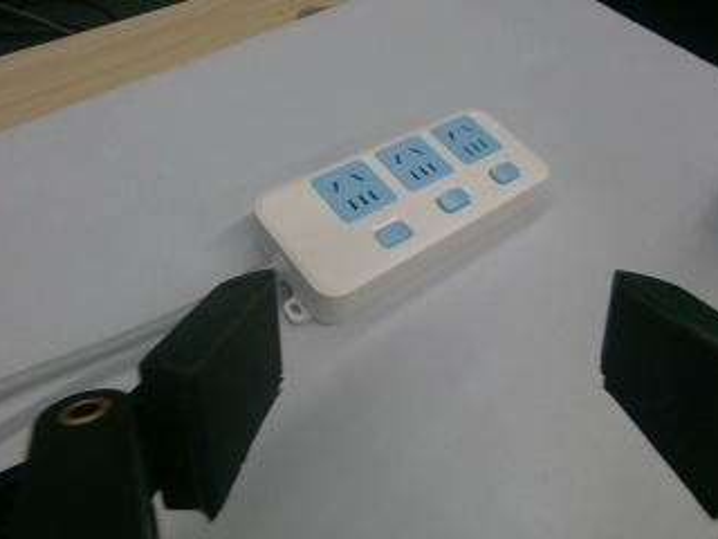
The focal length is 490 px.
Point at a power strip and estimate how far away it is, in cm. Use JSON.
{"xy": [362, 221], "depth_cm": 24.2}
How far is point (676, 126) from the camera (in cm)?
39.2
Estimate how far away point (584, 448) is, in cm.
22.8
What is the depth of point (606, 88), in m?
0.403
